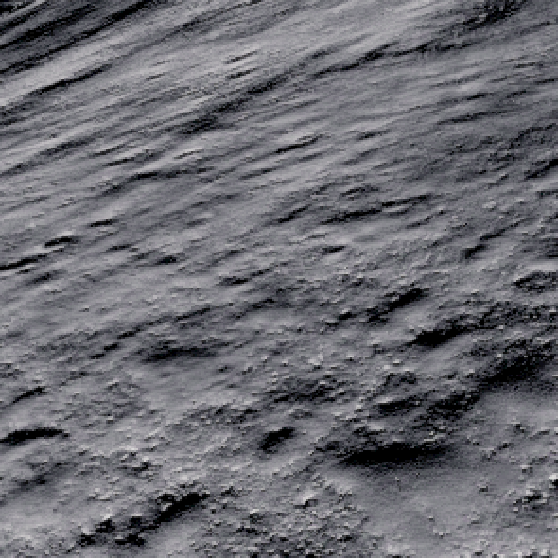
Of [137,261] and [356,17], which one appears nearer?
[137,261]

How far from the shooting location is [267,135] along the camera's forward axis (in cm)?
1690

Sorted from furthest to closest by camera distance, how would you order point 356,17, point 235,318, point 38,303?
point 356,17 > point 38,303 > point 235,318

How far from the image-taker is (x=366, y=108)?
16.0 meters

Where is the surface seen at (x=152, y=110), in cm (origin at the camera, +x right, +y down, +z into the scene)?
(-459, -590, 2475)

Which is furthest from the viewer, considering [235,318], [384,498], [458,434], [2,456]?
[235,318]

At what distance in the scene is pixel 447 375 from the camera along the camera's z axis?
673 centimetres

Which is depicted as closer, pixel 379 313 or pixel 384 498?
pixel 384 498

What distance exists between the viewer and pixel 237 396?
7.67m

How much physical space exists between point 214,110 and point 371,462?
17092 mm

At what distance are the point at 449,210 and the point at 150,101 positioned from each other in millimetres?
18948

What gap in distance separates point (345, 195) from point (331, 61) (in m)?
10.6

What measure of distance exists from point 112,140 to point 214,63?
7.82m

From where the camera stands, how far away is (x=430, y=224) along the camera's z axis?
32.5 feet

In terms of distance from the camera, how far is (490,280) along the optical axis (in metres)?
8.02

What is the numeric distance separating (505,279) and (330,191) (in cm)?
503

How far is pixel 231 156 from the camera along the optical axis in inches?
646

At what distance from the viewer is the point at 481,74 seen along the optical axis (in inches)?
599

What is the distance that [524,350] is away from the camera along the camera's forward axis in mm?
6674

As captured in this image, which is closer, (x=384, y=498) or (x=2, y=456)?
(x=384, y=498)

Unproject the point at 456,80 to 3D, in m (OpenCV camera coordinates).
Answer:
(4.30, -4.53, 15.48)

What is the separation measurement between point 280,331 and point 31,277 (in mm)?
7397

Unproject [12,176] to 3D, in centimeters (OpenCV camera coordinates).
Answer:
(-919, -324, 2304)
